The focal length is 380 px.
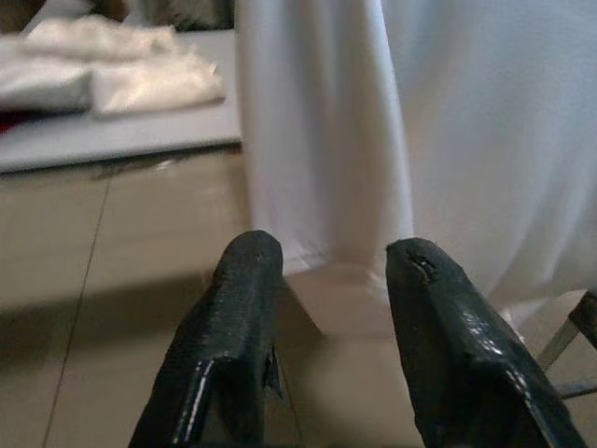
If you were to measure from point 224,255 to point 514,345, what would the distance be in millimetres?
60

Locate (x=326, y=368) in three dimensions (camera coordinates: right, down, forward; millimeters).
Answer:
(54, 313, 824)

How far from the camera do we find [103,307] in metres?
0.827

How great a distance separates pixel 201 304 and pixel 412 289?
0.042 metres

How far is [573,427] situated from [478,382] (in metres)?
0.013

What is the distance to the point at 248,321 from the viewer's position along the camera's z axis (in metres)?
0.063

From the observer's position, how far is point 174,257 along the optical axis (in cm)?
87.0

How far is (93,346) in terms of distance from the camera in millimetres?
807

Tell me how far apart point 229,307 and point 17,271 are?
1.011 m

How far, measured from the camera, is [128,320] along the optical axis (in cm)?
81.9

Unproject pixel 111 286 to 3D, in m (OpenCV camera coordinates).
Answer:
(-0.422, 0.138, 0.843)

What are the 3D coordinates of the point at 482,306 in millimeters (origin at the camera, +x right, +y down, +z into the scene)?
(32, 14, 66)

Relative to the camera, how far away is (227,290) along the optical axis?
69 mm

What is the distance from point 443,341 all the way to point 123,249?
3.049 feet

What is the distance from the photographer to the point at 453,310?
65 mm

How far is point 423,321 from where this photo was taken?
7.1cm

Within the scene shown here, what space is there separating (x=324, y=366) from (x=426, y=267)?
2.647ft

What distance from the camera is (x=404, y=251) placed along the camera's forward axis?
0.085 meters
